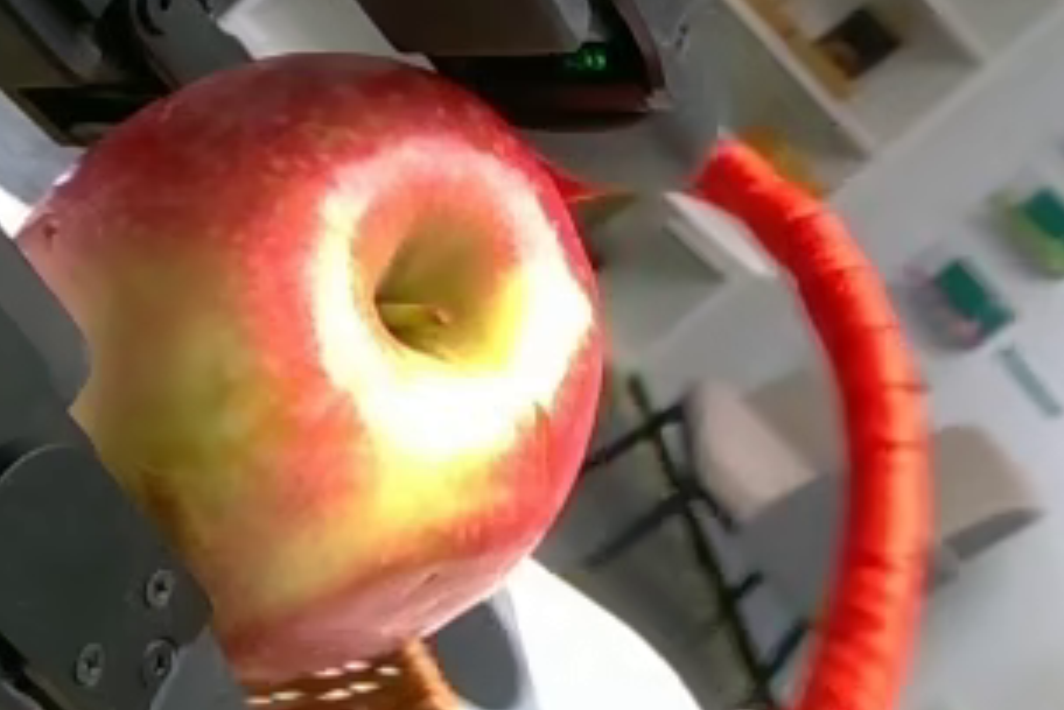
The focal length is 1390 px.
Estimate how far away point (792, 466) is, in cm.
295.0
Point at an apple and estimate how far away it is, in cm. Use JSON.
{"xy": [334, 355], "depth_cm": 12.5}
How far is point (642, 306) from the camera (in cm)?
408.0
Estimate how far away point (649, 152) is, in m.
0.172
